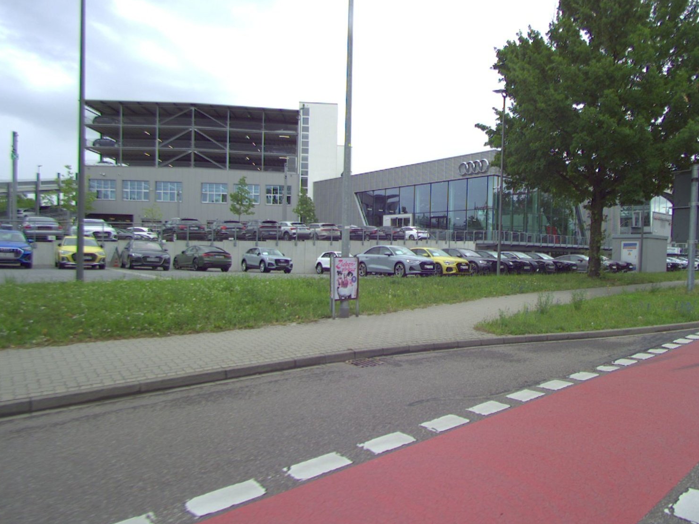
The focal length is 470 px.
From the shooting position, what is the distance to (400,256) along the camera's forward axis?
2015 centimetres

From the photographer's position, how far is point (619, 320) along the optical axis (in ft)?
32.7

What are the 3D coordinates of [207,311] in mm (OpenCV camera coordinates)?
(-2675, 906, 9031)

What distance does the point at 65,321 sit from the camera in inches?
300

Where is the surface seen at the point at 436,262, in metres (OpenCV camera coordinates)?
(3.80, 0.03, 20.26)

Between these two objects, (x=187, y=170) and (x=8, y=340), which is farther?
(x=187, y=170)

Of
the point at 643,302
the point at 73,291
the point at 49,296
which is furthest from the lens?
the point at 643,302

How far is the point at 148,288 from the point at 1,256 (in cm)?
1351

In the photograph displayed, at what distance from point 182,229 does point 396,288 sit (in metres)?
19.3

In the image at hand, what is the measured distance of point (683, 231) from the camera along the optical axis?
17.5 meters

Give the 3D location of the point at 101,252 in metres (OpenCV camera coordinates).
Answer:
(-11.16, -0.41, 21.93)

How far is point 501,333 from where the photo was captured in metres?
8.70

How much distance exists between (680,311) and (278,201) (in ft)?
224

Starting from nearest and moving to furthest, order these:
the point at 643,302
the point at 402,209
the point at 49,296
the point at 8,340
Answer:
the point at 8,340 < the point at 49,296 < the point at 643,302 < the point at 402,209

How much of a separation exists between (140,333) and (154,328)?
21 cm

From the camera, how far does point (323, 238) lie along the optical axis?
3505cm

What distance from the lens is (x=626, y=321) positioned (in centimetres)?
1001

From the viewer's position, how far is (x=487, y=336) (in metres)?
8.37

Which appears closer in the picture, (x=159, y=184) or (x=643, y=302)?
(x=643, y=302)

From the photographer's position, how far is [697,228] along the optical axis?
1651 cm

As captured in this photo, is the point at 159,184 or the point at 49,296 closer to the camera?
the point at 49,296

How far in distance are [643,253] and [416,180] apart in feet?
96.0

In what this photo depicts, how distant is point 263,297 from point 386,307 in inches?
113
